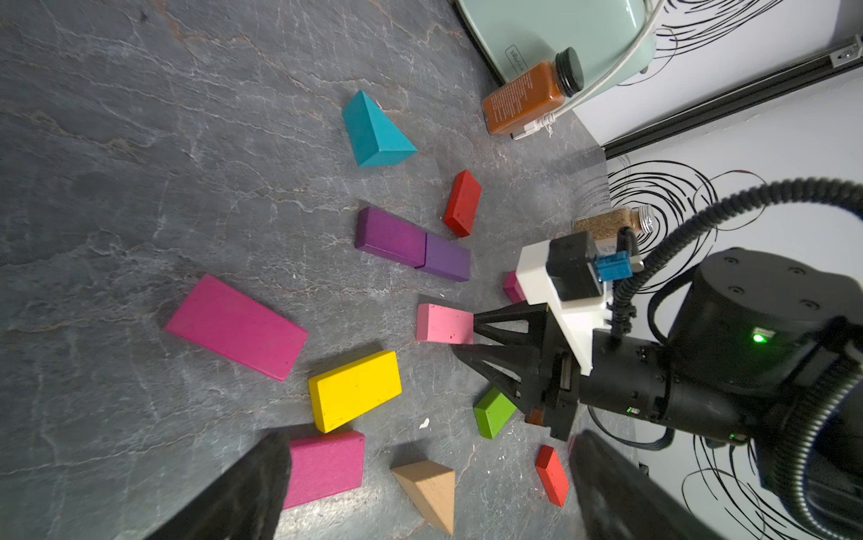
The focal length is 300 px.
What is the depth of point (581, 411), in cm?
47.5
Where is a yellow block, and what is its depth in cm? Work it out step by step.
Position in the image: (352, 389)
Opposite edges: (313, 407), (399, 374)
Apparent span = √((399 − 313)² + (407 − 374)²) = 92 px
Real span ≈ 6.0 cm
Distance from the camera = focal length × real span ÷ apparent span = 300 × 6.0 ÷ 92 = 19.6 cm
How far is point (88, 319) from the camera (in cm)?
12.9
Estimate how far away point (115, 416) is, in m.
0.131
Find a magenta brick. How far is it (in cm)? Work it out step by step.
Position in the image: (391, 239)
Opposite edges: (385, 258), (398, 217)
Apparent span = √((398 − 385)² + (258 − 217)²) = 43 px
Real span ≈ 3.2 cm
Distance from the camera = focal length × real span ÷ apparent span = 300 × 3.2 ÷ 43 = 22.3 cm
